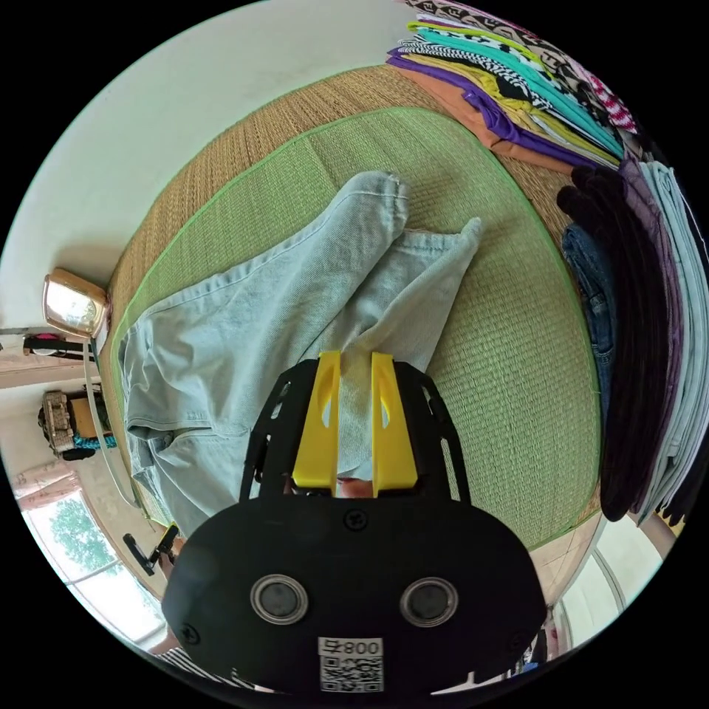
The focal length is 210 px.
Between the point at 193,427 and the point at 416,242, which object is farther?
the point at 193,427

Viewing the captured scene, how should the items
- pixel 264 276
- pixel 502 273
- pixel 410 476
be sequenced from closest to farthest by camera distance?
pixel 410 476 → pixel 502 273 → pixel 264 276

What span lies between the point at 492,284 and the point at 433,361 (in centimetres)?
8.0

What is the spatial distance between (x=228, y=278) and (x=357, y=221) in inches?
6.05

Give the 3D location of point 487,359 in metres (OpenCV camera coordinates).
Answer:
(0.101, 0.001, 0.144)

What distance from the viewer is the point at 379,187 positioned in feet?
0.428

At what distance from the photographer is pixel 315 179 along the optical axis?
0.164 metres

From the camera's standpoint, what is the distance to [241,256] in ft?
0.622

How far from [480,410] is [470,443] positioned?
3.0 centimetres

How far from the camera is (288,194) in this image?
0.172m

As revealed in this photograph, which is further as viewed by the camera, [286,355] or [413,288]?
[286,355]

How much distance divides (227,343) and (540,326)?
30.1 cm

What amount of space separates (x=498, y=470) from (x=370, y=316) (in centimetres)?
17.6

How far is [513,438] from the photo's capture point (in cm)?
13.9

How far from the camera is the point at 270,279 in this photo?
0.590ft

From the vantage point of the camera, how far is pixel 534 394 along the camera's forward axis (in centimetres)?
13.4

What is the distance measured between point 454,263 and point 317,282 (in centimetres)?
10.5

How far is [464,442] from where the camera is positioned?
150 millimetres

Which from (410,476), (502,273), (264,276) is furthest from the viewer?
(264,276)

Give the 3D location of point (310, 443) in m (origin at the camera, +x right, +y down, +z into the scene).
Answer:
(-0.017, 0.030, 0.069)

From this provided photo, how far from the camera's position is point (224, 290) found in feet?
0.640

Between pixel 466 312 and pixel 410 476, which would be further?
pixel 466 312

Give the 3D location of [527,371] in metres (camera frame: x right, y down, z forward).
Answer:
(0.138, 0.011, 0.135)
